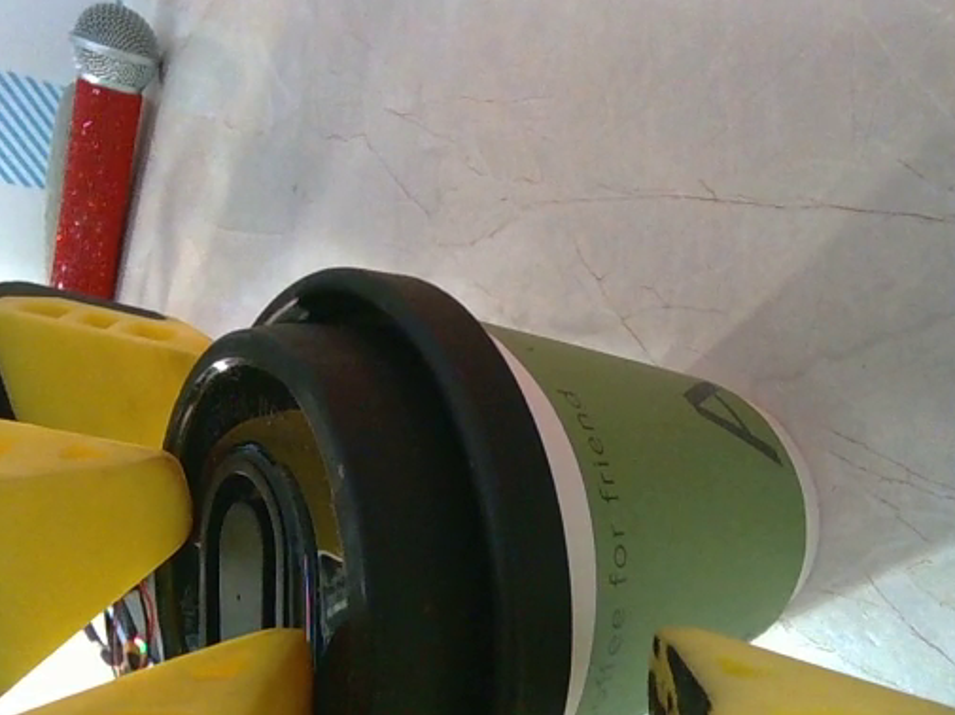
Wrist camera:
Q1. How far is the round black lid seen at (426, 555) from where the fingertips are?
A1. 21 mm, roughly.

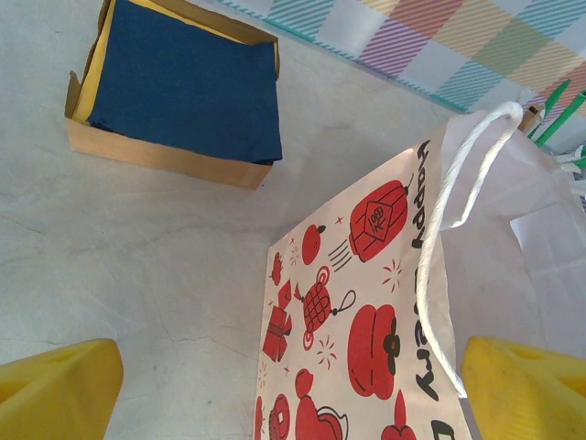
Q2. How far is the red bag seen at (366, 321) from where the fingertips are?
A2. 153 mm, roughly.

